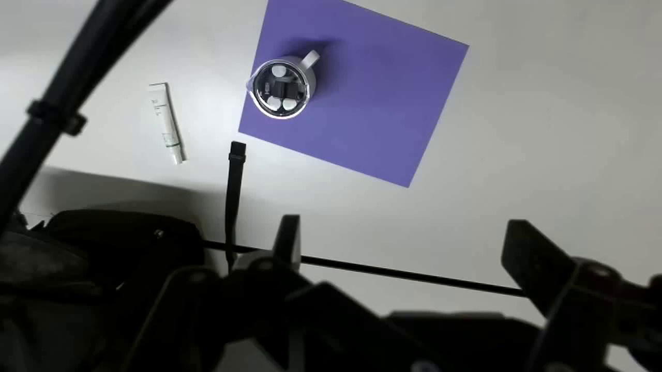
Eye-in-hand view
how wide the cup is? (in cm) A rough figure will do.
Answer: 10cm
